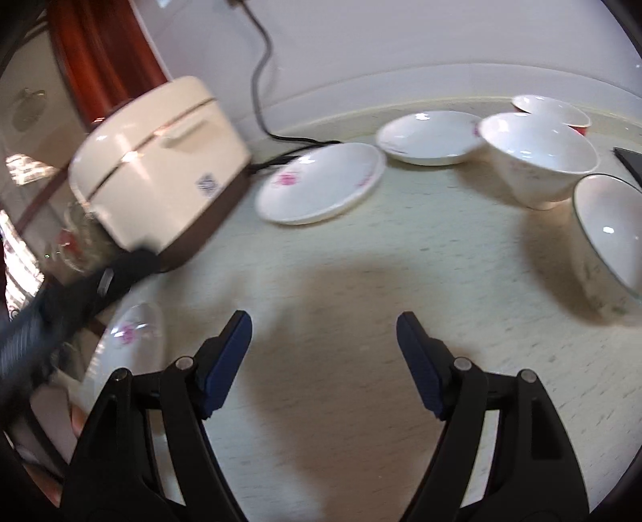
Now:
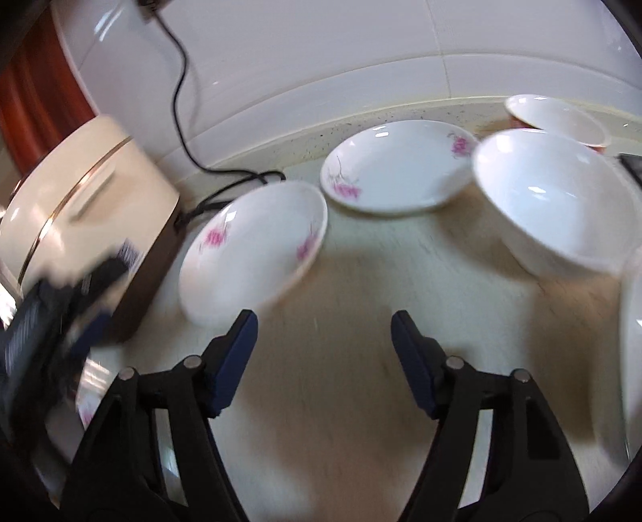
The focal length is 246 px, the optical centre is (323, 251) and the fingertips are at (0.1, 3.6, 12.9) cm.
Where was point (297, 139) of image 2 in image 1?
[355, 118]
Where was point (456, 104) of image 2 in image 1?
[479, 101]
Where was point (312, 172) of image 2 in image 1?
[367, 140]
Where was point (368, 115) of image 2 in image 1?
[411, 104]
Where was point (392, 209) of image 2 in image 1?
[429, 159]
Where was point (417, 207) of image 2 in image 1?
[447, 158]
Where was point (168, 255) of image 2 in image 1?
[237, 196]
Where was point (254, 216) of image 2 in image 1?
[323, 163]
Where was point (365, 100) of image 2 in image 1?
[410, 93]
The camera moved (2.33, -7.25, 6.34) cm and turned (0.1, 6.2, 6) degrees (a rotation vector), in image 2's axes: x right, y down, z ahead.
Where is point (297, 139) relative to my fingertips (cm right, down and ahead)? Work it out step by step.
Same point in image 1: (355, 118)
Lens distortion: too large to triangulate
Depth: about 28.7 cm
Right of the camera: about -3.2 cm
Down from the camera: about -14.2 cm
From the fingertips = (right, down, depth) - fingertips = (-3.2, -14.2, 28.7) - (0.1, 3.6, 12.9) = (-3.3, -17.8, 15.8) cm
Between the fingers? no
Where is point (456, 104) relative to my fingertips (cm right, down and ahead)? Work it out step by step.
Same point in image 1: (479, 101)
Lens distortion: too large to triangulate
Depth: about 21.0 cm
Right of the camera: about 14.9 cm
Down from the camera: about -16.5 cm
From the fingertips = (right, down, depth) - fingertips = (14.9, -16.5, 21.0) - (0.1, 3.6, 12.9) = (14.8, -20.1, 8.1) cm
Between the fingers? no
